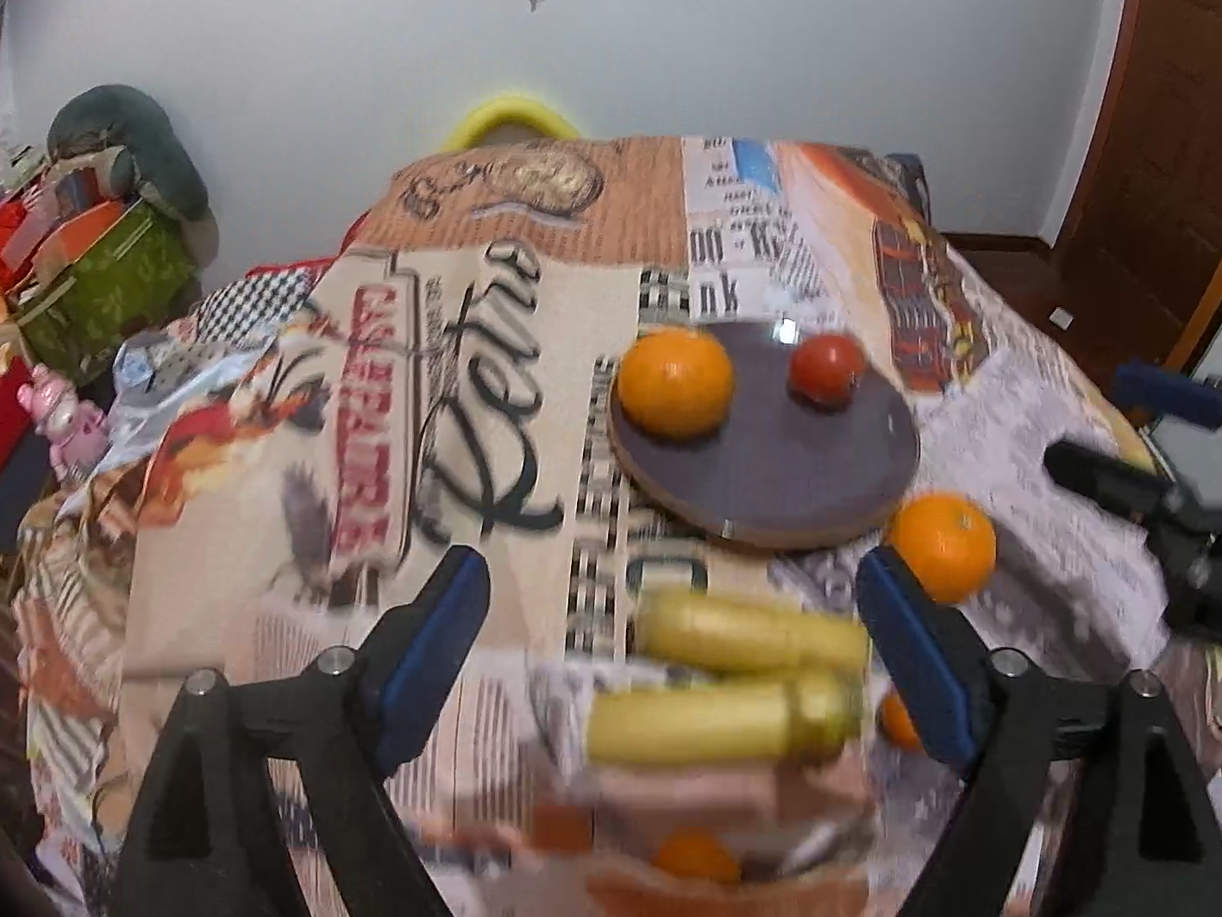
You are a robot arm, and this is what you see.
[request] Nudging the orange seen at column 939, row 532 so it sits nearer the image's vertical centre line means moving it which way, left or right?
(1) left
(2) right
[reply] (1)
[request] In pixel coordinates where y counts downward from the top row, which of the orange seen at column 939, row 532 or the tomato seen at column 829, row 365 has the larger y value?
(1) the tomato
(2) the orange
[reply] (2)
